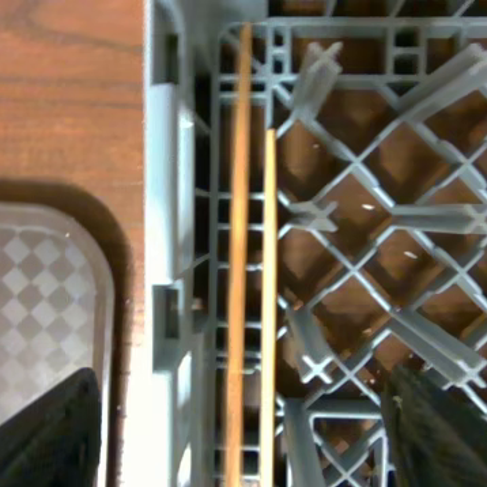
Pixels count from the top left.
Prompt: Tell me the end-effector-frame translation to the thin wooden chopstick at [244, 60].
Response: Go 0.3 cm right, 6.3 cm up and 16.8 cm forward.

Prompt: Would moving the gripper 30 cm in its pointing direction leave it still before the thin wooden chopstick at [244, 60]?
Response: no

